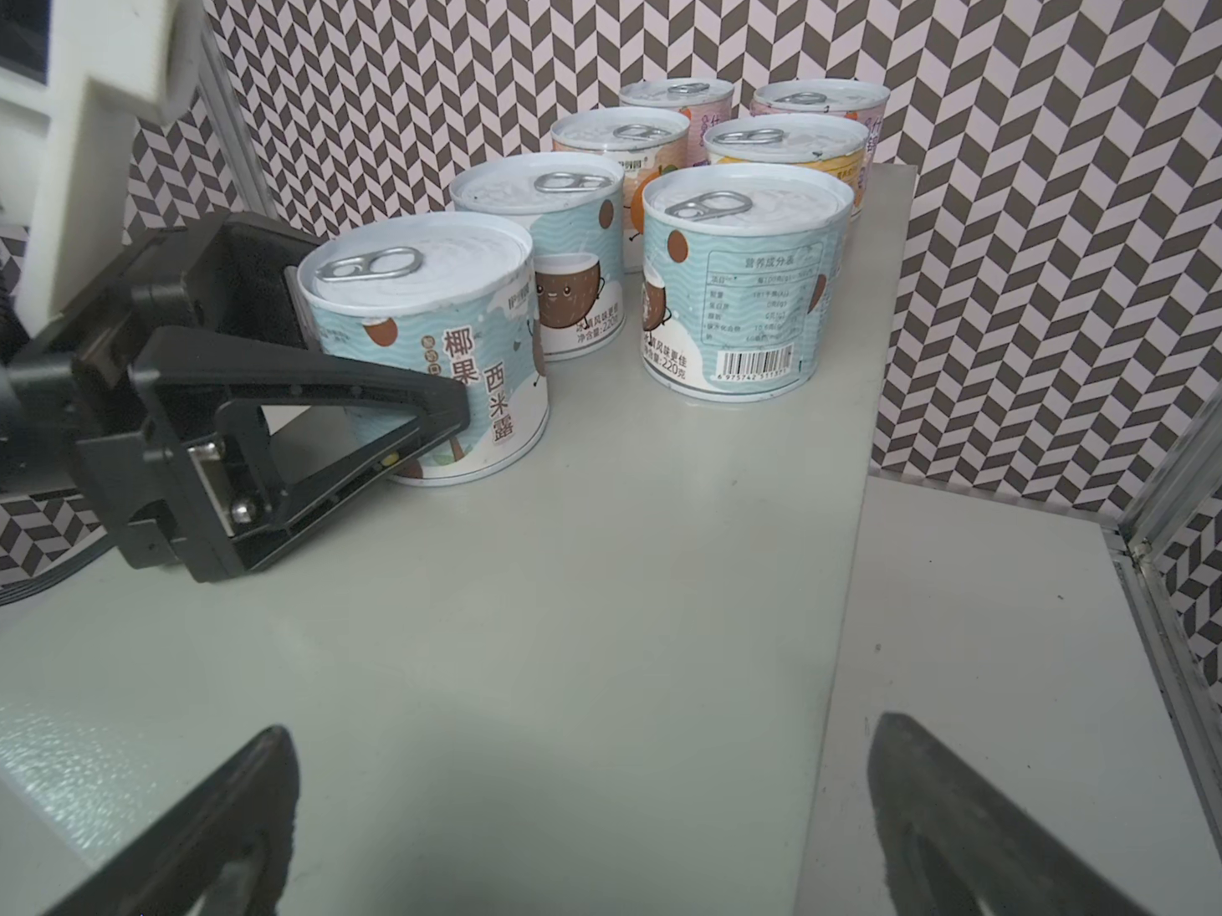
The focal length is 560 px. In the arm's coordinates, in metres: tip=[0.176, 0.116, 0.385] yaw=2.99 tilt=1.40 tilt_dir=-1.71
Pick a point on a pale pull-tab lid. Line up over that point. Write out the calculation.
Pale pull-tab lid: pixel (718, 202)
Where the gripper would land: (575, 840)
Gap right in the image: about 0.062 m
Gap up in the image: about 0.165 m
Image right, in the arm's axes = (cos(yaw), sin(yaw)) = (cos(2.99), sin(2.99)) = (-0.989, 0.151)
Image up, in the arm's axes = (-sin(yaw), cos(yaw)) = (-0.151, -0.989)
Move = gap right * image right + gap up * image up = 0.062 * (-0.989, 0.151) + 0.165 * (-0.151, -0.989) = (-0.086, -0.154) m
New position = tip + move = (0.176, 0.116) + (-0.086, -0.154) = (0.090, -0.038) m
Distance to move = sqrt((-0.086)^2 + (-0.154)^2) = 0.176 m
Lined up to begin with (within 0.02 m)? 0.176 >= 0.02, so no
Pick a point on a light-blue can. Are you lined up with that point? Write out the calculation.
Light-blue can: pixel (417, 286)
Where the gripper would land: (575, 840)
Gap right in the image: about -0.039 m
Gap up in the image: about 0.117 m
Image right, in the arm's axes = (cos(yaw), sin(yaw)) = (cos(2.99), sin(2.99)) = (-0.989, 0.151)
Image up, in the arm's axes = (-sin(yaw), cos(yaw)) = (-0.151, -0.989)
Move = gap right * image right + gap up * image up = -0.039 * (-0.989, 0.151) + 0.117 * (-0.151, -0.989) = (0.021, -0.122) m
New position = tip + move = (0.176, 0.116) + (0.021, -0.122) = (0.197, -0.006) m
Distance to move = sqrt(0.021^2 + (-0.122)^2) = 0.124 m
Lined up (within 0.02 m)? 0.124 >= 0.02, so no
